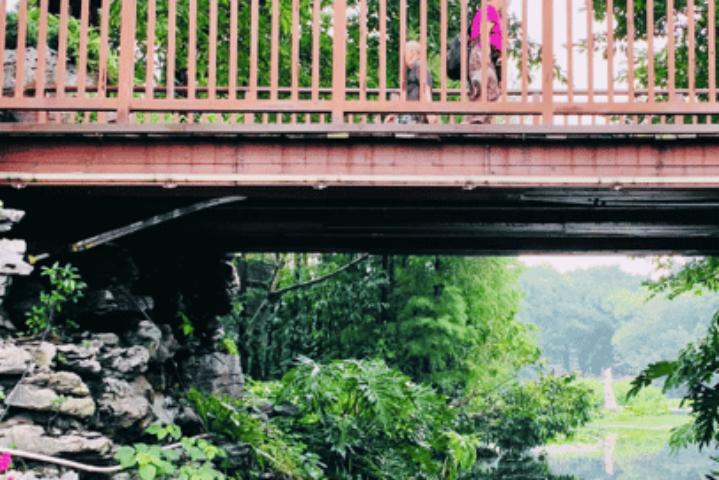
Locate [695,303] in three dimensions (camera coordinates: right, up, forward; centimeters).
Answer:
(2205, -419, 5654)

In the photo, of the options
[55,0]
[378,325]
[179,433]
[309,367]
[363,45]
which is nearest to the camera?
[363,45]

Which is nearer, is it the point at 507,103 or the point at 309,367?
the point at 507,103

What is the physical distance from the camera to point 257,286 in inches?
570

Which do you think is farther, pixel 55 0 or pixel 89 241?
pixel 55 0

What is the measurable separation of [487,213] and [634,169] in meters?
1.37

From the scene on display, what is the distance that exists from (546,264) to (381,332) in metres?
45.6

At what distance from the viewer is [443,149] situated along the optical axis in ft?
18.4

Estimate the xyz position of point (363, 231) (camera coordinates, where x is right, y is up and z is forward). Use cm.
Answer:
(4, 7, 730)

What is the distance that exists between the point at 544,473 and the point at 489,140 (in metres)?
11.2

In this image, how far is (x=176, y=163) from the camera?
18.7ft

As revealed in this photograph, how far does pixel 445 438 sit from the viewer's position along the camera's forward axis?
11.5 metres

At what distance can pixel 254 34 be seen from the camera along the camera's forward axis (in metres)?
5.28

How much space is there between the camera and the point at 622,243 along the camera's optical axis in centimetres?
755

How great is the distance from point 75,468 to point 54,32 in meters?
5.14

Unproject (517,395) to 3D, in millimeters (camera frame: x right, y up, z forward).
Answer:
(2981, -2926, 16305)

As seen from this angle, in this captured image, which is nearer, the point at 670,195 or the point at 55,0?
the point at 670,195

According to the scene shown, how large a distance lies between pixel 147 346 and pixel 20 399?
167cm

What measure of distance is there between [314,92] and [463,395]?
9974mm

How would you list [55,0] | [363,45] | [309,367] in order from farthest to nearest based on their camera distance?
[55,0], [309,367], [363,45]

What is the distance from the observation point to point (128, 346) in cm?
696

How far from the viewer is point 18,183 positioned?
18.6ft

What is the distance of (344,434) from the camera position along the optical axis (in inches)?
353
